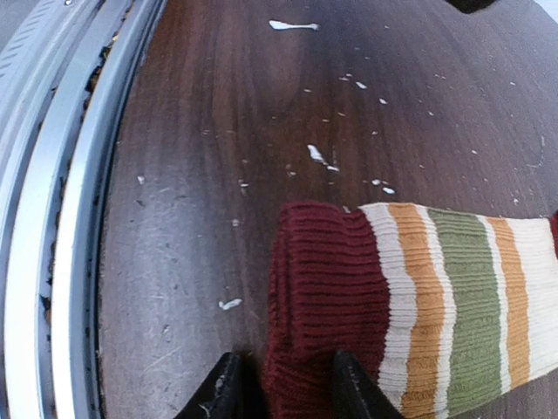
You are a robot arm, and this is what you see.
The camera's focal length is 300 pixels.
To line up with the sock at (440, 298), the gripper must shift right.
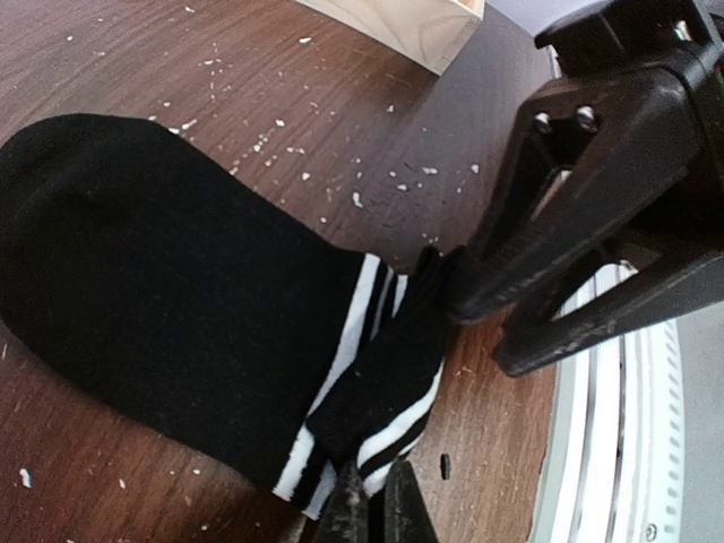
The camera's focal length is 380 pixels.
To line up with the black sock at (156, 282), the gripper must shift left.
